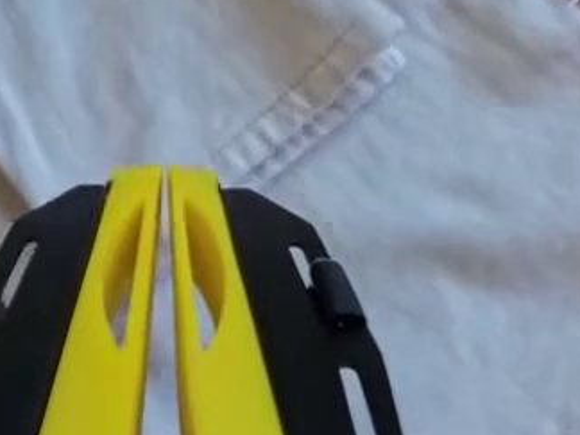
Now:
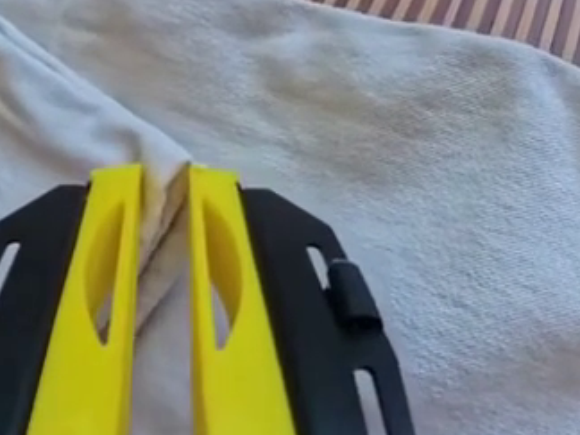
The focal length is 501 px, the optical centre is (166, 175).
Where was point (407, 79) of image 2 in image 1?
[546, 32]
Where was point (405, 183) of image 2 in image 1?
[530, 101]
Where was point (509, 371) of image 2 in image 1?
[570, 254]
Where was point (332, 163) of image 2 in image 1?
[486, 68]
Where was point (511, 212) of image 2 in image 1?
out of view
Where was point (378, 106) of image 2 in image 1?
[524, 43]
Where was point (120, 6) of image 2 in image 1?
out of view
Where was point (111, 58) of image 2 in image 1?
out of view
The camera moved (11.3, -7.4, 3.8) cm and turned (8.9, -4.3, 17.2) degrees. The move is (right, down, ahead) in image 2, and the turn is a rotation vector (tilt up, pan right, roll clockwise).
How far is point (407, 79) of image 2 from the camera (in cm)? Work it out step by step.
Match in image 1: (546, 32)
Lens distortion: too large to triangulate
Depth by eye: about 21.3 cm
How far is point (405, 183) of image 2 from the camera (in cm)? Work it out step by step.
Match in image 1: (530, 101)
Lens distortion: too large to triangulate
Depth by eye: about 20.5 cm
